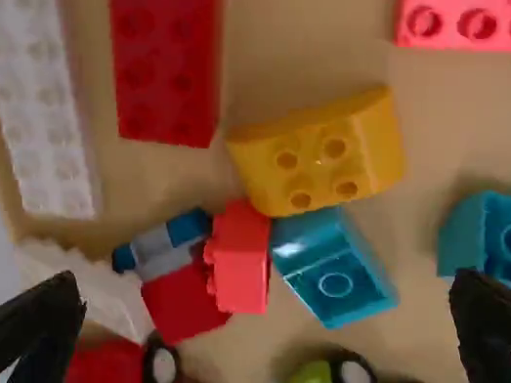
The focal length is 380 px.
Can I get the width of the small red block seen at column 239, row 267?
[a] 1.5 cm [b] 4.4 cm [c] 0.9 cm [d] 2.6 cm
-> [d]
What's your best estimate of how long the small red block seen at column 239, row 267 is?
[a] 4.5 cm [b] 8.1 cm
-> [a]
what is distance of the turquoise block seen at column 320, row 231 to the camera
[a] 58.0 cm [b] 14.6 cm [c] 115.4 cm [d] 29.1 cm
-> [b]
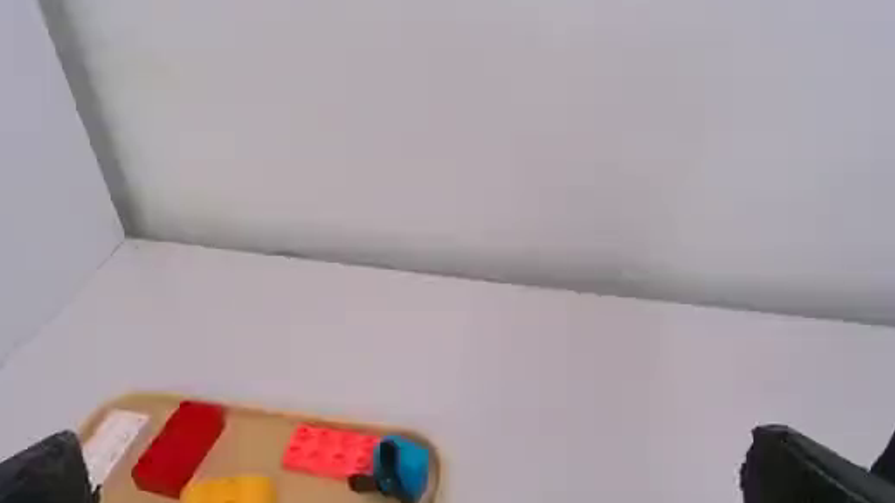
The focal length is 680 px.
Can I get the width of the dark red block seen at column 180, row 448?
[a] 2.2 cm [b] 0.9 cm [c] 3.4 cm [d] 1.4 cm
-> [c]
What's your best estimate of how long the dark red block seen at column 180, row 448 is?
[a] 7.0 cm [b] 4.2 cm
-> [a]
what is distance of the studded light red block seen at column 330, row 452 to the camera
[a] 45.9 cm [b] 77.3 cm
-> [a]
